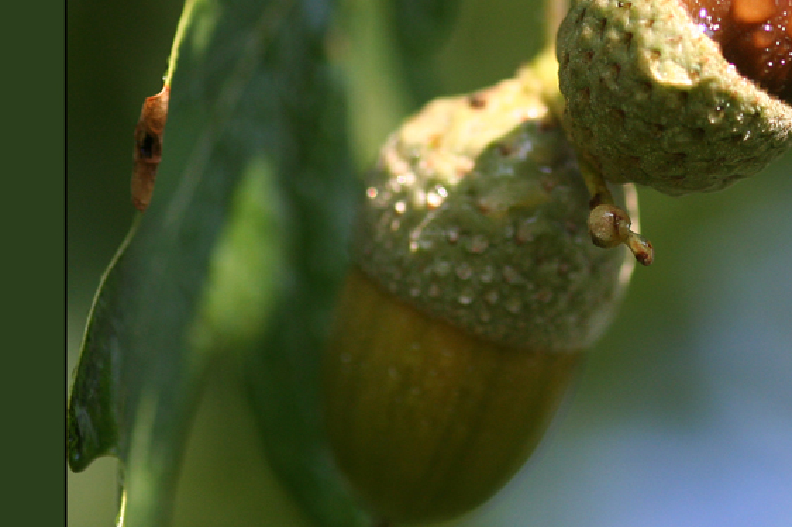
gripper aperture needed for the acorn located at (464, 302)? Approximately 1.6 cm.
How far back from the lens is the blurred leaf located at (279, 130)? Approximately 12.1 cm.
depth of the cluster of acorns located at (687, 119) Approximately 9.5 cm.
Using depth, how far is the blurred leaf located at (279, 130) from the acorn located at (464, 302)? Approximately 2.1 cm.
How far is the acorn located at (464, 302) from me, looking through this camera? Approximately 10.9 cm.
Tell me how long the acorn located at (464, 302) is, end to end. Approximately 2.9 cm.
